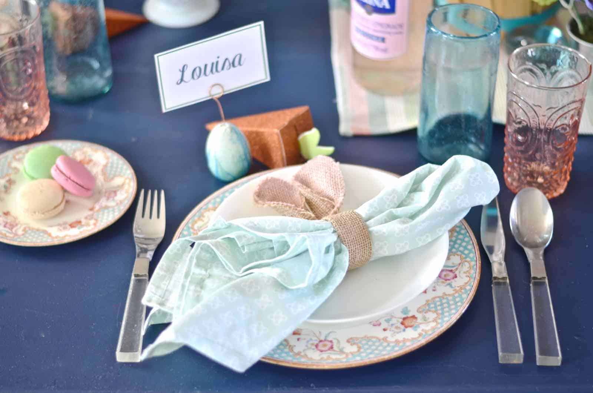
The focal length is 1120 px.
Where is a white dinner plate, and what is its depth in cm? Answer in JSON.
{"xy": [365, 279], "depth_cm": 97.0}
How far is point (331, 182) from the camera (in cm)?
102.3
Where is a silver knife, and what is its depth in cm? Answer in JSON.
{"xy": [500, 287], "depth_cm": 97.0}
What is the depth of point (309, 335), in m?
0.924
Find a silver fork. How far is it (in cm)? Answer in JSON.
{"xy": [139, 273], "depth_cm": 99.2}
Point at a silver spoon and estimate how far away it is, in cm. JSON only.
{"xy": [533, 246], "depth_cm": 101.5}
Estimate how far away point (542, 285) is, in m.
0.973
